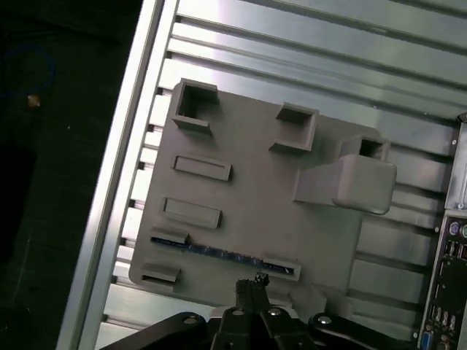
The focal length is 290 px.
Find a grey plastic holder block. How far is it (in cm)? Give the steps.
Position in the image: (224, 222)
Opposite edges: (151, 181), (359, 230)
Apparent span = √((359 − 151)² + (230 − 181)²) = 214 px
True span ≈ 21.6 cm
Distance from the camera = focal length × true span / apparent span = 290 × 21.6 / 214 = 29.3 cm
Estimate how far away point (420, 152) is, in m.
0.305
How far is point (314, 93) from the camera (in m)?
0.304
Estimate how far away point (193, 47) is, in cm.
30.3
